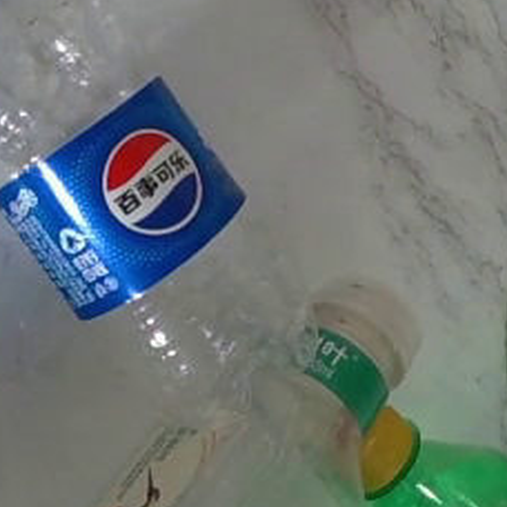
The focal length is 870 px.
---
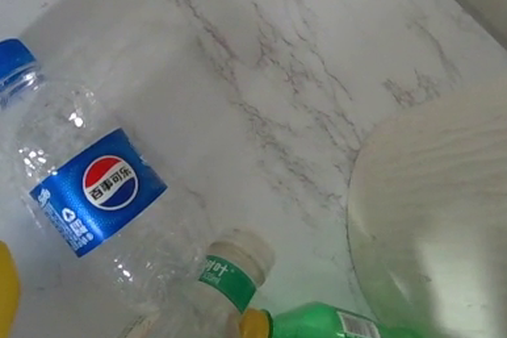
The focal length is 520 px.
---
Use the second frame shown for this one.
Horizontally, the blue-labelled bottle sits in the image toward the left.
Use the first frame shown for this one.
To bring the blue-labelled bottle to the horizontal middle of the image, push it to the right.
